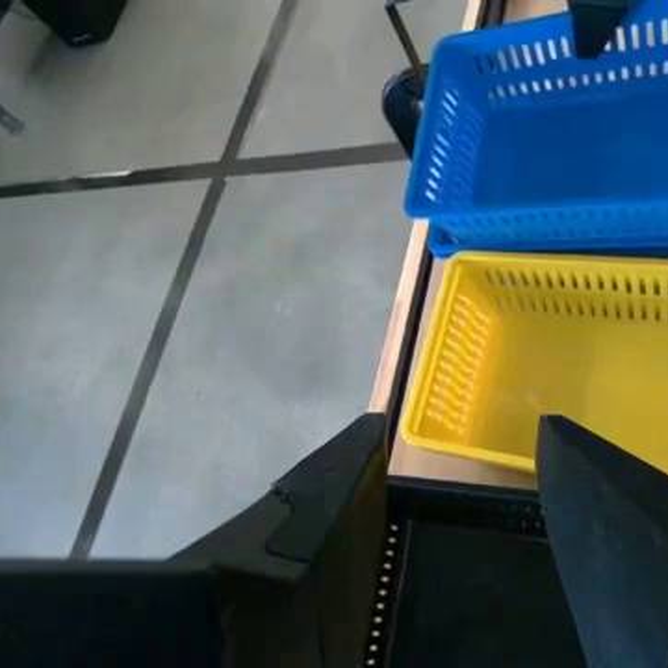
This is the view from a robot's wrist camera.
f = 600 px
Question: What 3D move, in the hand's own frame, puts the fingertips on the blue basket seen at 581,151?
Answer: Right by 10.4 centimetres, then up by 3.6 centimetres, then forward by 34.9 centimetres

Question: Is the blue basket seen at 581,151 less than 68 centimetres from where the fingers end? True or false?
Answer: True

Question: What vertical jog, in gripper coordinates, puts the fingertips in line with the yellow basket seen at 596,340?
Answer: Down by 7.0 centimetres

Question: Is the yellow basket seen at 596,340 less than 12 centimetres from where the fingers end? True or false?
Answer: False

